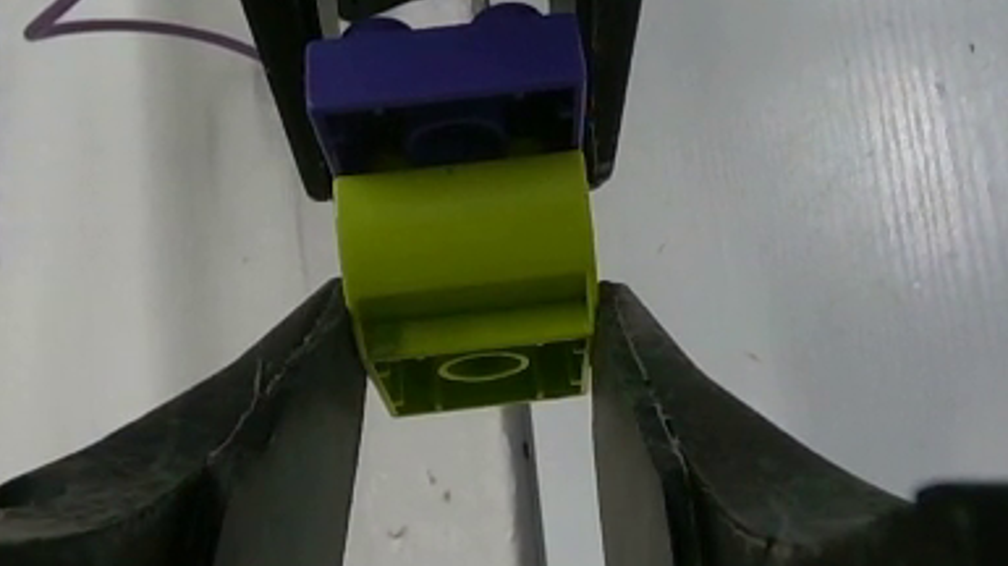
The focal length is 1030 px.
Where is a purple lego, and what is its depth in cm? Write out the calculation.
Position in the image: (480, 90)
Endpoints: (311, 103), (584, 72)
Size in pixels = √((584 - 311)² + (103 - 72)²) = 275 px
Physical size ≈ 3.0 cm
Depth = focal length × physical size / size in pixels = 1030 × 3.0 / 275 = 11.2 cm
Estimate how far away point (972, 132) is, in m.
0.350
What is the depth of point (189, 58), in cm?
66.4
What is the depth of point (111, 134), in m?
0.710
